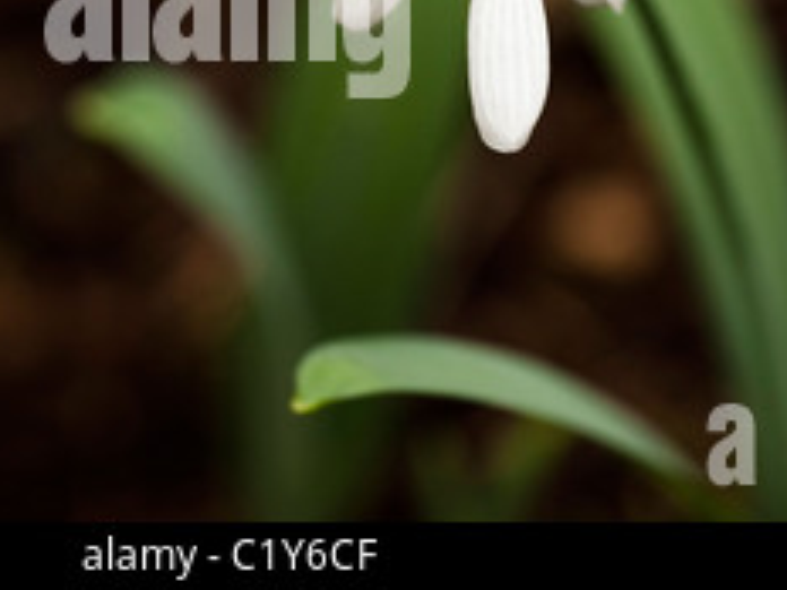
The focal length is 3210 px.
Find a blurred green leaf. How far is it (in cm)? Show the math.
Location: (256, 245)
Opposite edges: (154, 69), (320, 510)
Size in the image = sqrt((320 - 154)^2 + (510 - 69)^2) = 471 px
Actual size: about 4.7 cm
Distance from the camera = focal length * actual size / size in the image = 3210 * 4.7 / 471 = 32.0 cm
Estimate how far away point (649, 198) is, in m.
0.39
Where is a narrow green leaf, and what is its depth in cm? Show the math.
Location: (480, 388)
Opposite edges: (306, 354), (690, 462)
Size in the image = sqrt((690 - 306)^2 + (462 - 354)^2) = 399 px
Actual size: about 3.3 cm
Distance from the camera = focal length * actual size / size in the image = 3210 * 3.3 / 399 = 26.5 cm
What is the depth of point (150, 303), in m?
0.38
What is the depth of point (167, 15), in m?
0.39
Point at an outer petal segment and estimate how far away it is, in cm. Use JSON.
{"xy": [507, 28], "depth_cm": 23.3}
